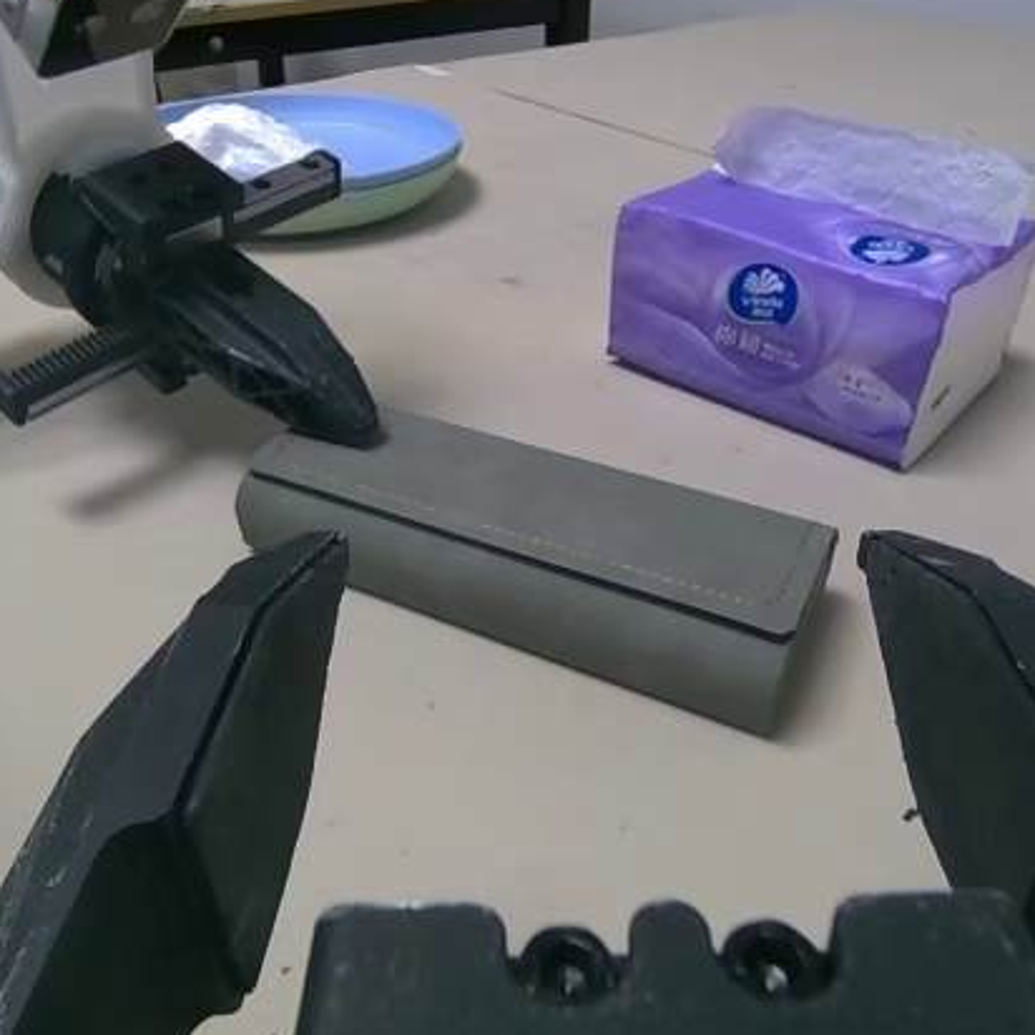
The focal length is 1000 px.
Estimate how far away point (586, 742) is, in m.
0.226
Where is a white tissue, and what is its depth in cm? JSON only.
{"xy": [958, 189], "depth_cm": 32.3}
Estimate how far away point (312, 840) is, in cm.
20.1
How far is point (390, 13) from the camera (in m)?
1.323
